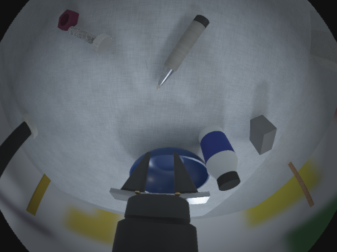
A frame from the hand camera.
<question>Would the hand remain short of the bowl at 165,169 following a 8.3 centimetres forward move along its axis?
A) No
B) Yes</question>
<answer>A</answer>
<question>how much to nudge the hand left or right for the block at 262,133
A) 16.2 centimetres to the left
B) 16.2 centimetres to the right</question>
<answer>B</answer>
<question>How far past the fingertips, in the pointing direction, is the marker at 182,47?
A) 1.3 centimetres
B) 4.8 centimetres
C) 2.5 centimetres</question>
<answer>C</answer>
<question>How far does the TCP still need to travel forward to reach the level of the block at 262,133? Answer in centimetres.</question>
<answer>0.8 centimetres</answer>
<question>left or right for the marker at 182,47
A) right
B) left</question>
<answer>A</answer>
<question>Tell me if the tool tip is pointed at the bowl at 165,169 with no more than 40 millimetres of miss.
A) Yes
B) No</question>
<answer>B</answer>
